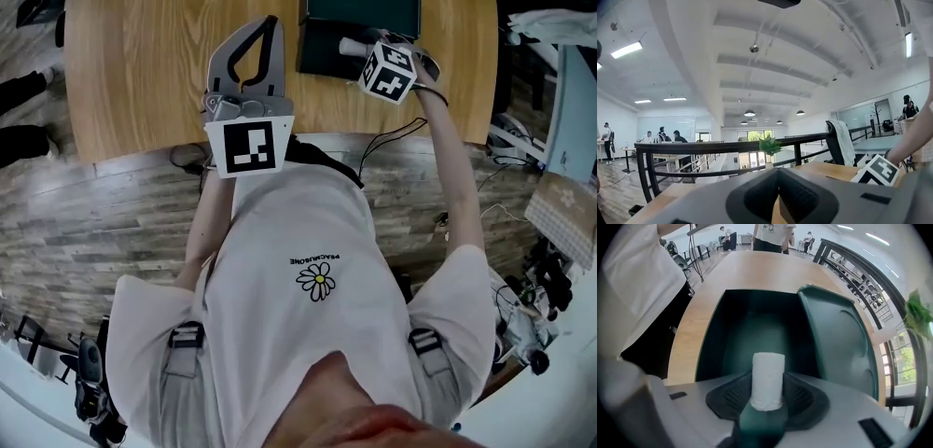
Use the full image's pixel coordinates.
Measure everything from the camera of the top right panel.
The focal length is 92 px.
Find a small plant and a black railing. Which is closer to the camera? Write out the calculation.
Small plant: pixel (770, 145), depth ≈ 48.9 cm
Black railing: pixel (703, 146), depth ≈ 58.7 cm
Compare the depths: 48.9 < 58.7
Closer to the camera: small plant
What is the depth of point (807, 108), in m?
6.314
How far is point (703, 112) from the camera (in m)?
4.435
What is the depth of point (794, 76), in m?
3.895
